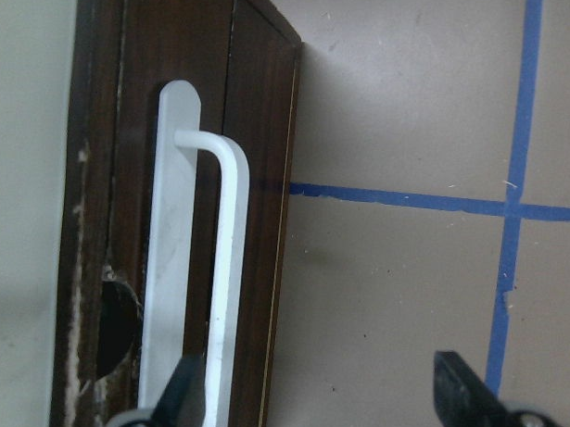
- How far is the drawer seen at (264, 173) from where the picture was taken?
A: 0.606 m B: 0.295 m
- B
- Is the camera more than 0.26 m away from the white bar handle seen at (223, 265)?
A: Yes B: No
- B
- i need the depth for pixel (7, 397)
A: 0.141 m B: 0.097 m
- A
